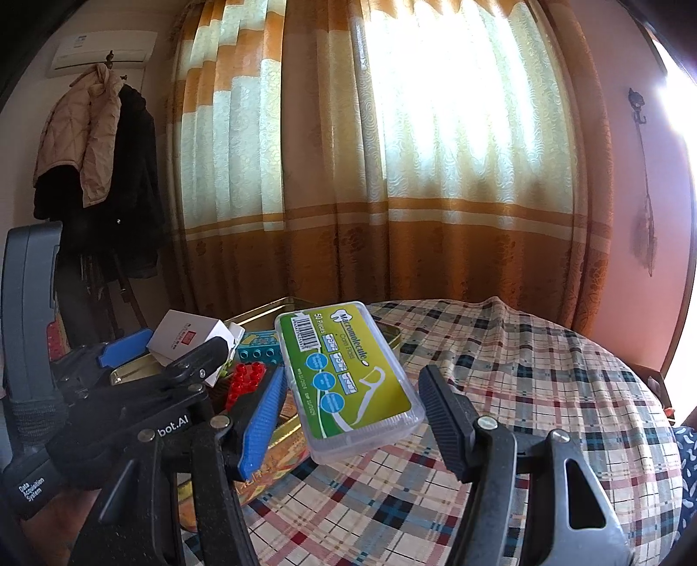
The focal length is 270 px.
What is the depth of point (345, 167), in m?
0.739
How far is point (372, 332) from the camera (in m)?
0.129
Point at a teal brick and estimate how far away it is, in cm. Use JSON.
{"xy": [260, 348], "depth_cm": 29.0}
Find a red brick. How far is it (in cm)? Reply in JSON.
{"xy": [247, 379], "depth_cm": 21.9}
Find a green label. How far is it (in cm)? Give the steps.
Pixel: (348, 369)
Edge pixels: (295, 379), (383, 353)
Size in the image = √((383 - 295)² + (379 - 353)²) = 92 px
Physical size ≈ 4.1 cm
Depth = focal length × physical size / size in the image = 270 × 4.1 / 92 = 12.0 cm
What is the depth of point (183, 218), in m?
1.199
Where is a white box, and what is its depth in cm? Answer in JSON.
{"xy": [182, 332], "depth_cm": 16.5}
